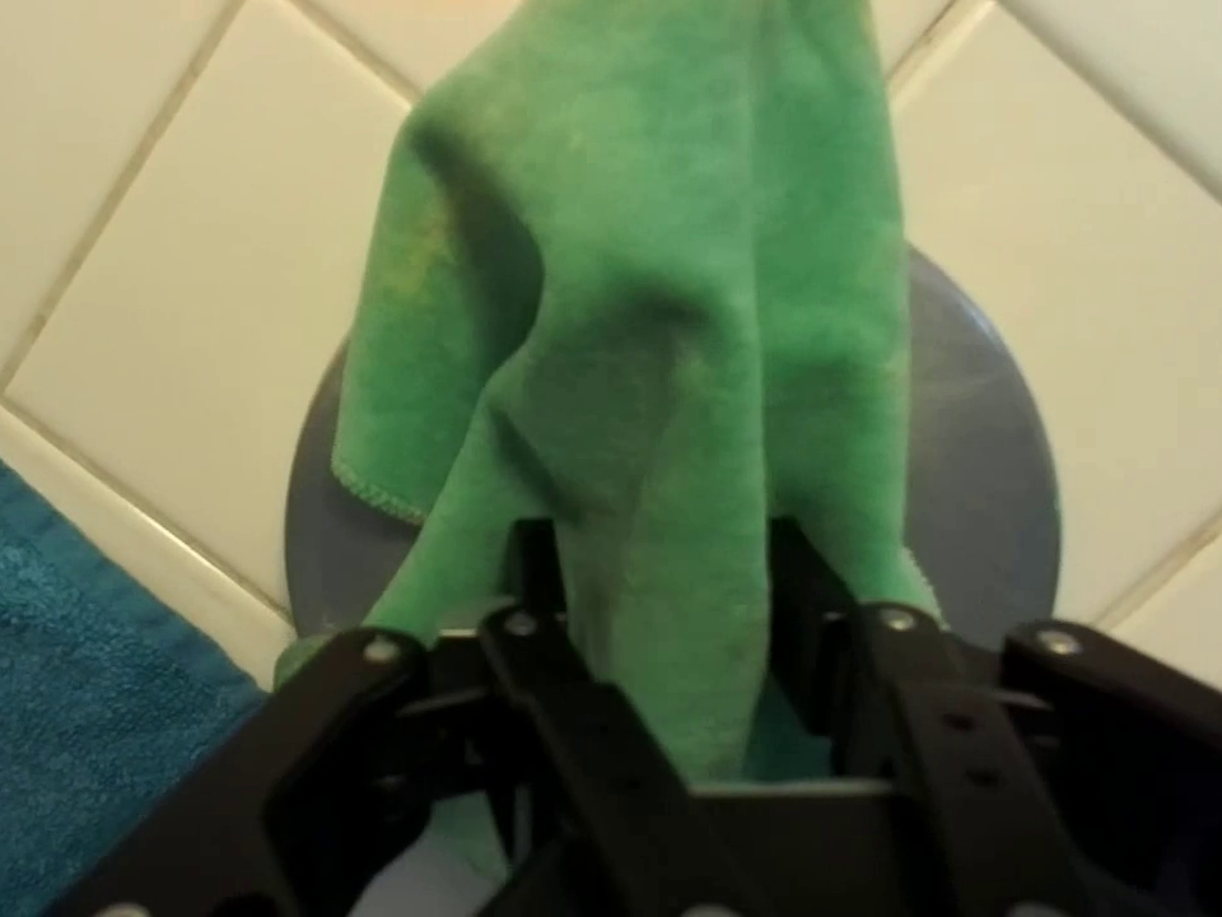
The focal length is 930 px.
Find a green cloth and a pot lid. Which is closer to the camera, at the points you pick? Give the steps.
Green cloth: pixel (638, 256), depth: about 13.6 cm
Pot lid: pixel (982, 460), depth: about 19.1 cm
Compare the depths: 13.6 < 19.1
Closer to the camera: green cloth
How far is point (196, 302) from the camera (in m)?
0.21
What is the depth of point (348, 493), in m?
0.21
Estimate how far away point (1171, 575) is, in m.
0.20
